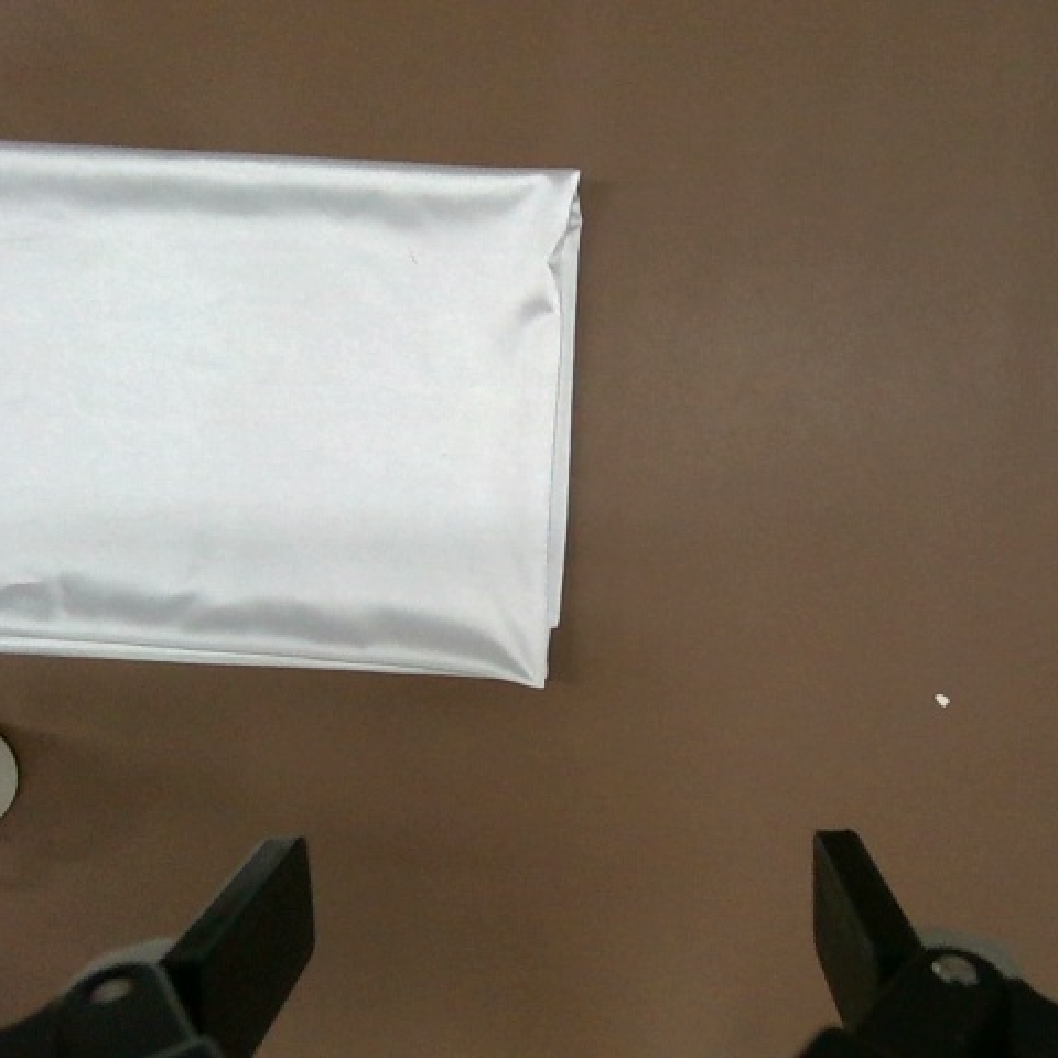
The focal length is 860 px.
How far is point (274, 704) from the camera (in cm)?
61.5
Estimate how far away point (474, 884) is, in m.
0.628
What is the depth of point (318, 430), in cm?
59.0
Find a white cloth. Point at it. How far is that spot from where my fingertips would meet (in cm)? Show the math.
Where the fingertips would meet: at (563, 843), depth ≈ 16.4 cm
White cloth: at (241, 402), depth ≈ 58.9 cm
Forward = object depth - fingertip depth = 58.9 - 16.4 = 42.5 cm
Right of the fingertips ≈ -25.2 cm
Down from the fingertips ≈ -15.0 cm
Distance = sqrt(forward^2 + right^2 + down^2) = sqrt(42.5^2 + (-25.2)^2 + (-15.0)^2) = 51.6 cm
